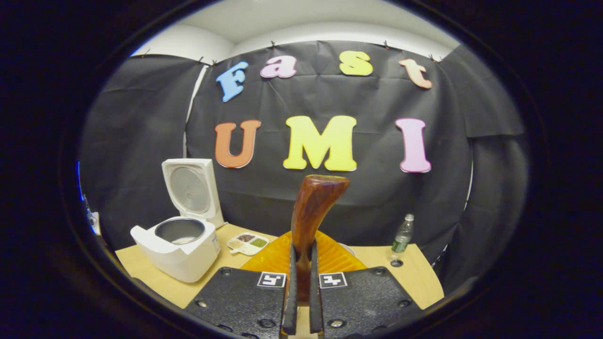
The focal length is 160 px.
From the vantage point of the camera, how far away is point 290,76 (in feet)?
2.475

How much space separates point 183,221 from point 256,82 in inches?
38.05

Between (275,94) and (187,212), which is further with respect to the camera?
(275,94)

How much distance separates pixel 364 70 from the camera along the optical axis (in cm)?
66.6

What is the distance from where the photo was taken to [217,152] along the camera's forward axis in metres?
0.846

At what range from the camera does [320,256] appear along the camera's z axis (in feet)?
0.323

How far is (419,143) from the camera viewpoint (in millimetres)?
621

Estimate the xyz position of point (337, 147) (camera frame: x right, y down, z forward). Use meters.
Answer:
(0.174, -0.140, 0.741)

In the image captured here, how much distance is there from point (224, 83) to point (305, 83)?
0.617 m

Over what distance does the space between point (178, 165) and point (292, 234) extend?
0.513 metres

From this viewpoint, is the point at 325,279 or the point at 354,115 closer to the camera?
the point at 325,279

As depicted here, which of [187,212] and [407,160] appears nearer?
[187,212]

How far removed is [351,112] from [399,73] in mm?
521

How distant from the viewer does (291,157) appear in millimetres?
785

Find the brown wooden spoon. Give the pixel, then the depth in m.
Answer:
(311,212), 0.106 m

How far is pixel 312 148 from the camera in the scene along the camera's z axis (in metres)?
0.765

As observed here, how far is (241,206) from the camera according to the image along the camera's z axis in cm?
84.0

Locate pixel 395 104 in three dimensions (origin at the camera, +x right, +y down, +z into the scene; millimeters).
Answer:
(516, -424, 651)
